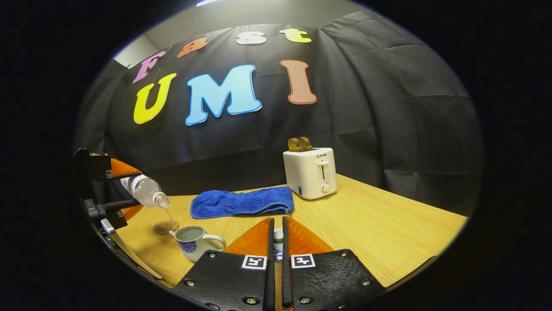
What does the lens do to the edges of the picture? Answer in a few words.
Fisheye view with black edges

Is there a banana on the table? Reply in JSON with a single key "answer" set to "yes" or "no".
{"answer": "no"}

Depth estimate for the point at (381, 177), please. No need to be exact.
It's 20 inches away.

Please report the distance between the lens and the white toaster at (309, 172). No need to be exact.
That's 16 inches.

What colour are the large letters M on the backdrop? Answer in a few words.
Light blue

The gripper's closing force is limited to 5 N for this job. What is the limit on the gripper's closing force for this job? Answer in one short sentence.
The closing force is limited to 5 N.

